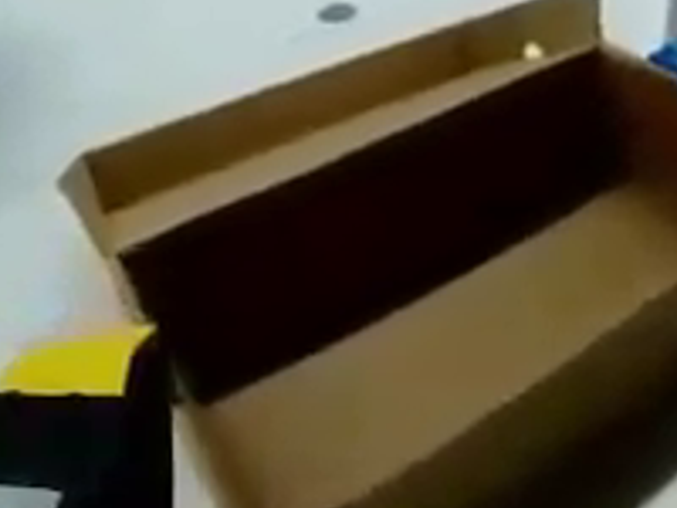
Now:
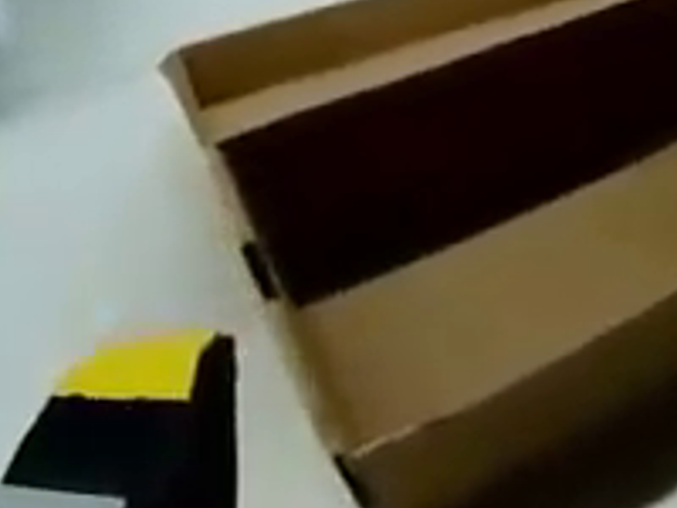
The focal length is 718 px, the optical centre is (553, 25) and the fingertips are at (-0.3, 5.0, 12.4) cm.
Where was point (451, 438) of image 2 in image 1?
out of view
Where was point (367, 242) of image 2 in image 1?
[268, 338]
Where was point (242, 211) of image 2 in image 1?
[145, 320]
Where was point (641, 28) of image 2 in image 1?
[520, 109]
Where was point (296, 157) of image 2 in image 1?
[197, 260]
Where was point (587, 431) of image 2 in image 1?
[487, 506]
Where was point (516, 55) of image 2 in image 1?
[403, 145]
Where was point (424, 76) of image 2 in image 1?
[318, 171]
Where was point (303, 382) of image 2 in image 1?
[211, 479]
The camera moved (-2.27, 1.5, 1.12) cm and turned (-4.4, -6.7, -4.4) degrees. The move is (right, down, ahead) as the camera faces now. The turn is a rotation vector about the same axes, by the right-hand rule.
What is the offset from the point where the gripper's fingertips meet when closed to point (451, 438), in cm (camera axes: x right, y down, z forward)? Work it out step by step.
Match in image 1: out of view, so can't triangulate
Depth ≈ 17.8 cm
Right of the camera ≈ -2.9 cm
Down from the camera ≈ 11.7 cm
Offset = (right, down, depth) - fingertips = (-2.9, 11.7, 17.8) - (-0.3, 5.0, 12.4) = (-2.6, 6.7, 5.4) cm
Between the fingers? no
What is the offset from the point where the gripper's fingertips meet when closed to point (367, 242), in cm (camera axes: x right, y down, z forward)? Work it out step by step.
Match in image 1: (268, 338)
Lens distortion: too large to triangulate
Depth ≈ 32.1 cm
Right of the camera ≈ -8.8 cm
Down from the camera ≈ 10.3 cm
Offset = (right, down, depth) - fingertips = (-8.8, 10.3, 32.1) - (-0.3, 5.0, 12.4) = (-8.5, 5.3, 19.7) cm
Between the fingers? no
